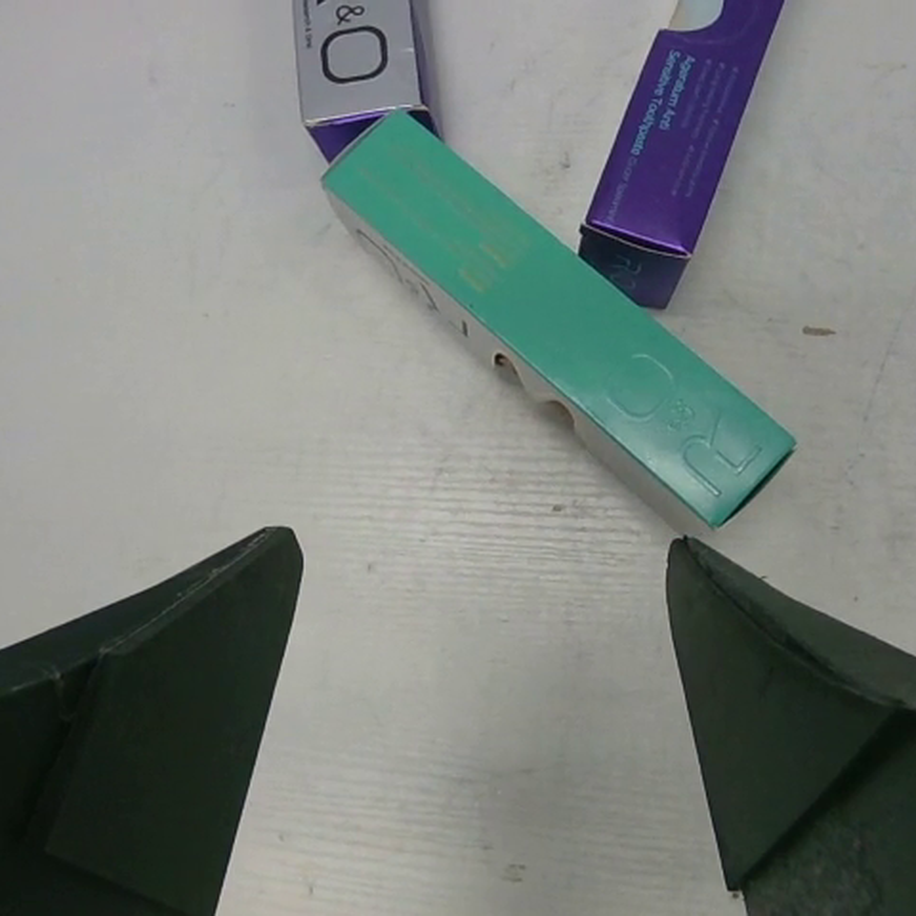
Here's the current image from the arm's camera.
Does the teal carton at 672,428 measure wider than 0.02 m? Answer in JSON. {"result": true}
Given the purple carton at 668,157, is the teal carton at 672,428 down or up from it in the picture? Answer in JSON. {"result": "down"}
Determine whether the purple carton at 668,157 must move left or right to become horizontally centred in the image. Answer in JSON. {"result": "left"}
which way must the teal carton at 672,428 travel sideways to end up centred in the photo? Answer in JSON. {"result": "left"}
